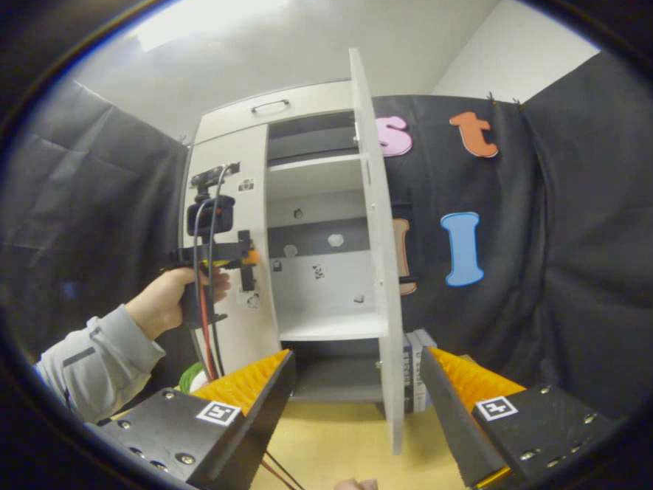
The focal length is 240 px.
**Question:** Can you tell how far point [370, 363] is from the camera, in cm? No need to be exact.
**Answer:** 70 cm

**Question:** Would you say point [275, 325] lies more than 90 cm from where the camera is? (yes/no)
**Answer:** No

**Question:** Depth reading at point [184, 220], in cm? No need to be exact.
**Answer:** 52 cm

